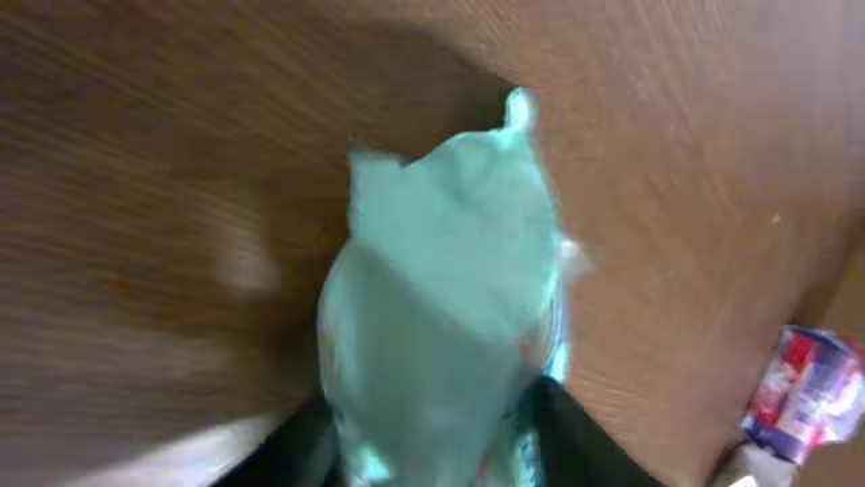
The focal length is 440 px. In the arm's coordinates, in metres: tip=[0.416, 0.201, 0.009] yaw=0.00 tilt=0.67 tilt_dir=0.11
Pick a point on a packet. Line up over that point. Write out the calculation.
Packet: pixel (446, 298)
Where the gripper would land: (427, 402)
Gap right in the picture ~ 0.000 m
Gap up in the picture ~ 0.028 m
Picture right, in the arm's axes = (cos(yaw), sin(yaw)) = (cos(0.00), sin(0.00)) = (1.000, 0.000)
Picture up, in the arm's axes = (-sin(yaw), cos(yaw)) = (0.000, 1.000)
Move = gap right * picture right + gap up * picture up = 0.000 * (1.000, 0.000) + 0.028 * (0.000, 1.000) = (0.000, 0.028) m
Target = tip + move = (0.416, 0.201) + (0.000, 0.028) = (0.416, 0.229) m
Distance to move = sqrt(0.000**2 + 0.028**2) = 0.028 m
Lined up before the move (within 0.02 m)? 0.028 >= 0.02, so no
